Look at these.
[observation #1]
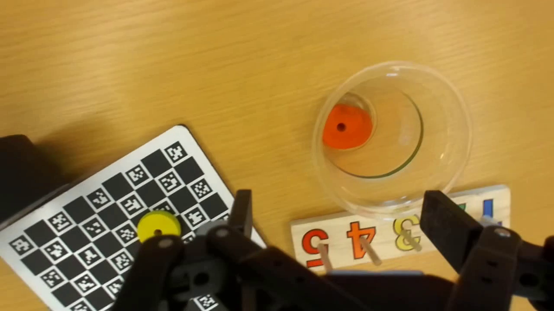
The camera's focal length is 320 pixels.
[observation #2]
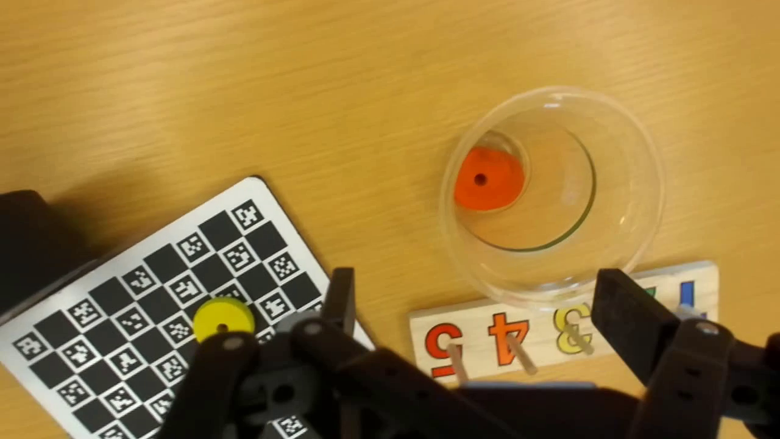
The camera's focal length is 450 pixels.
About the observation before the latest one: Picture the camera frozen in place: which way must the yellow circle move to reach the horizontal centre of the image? right
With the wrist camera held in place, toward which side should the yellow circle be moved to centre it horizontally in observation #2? right
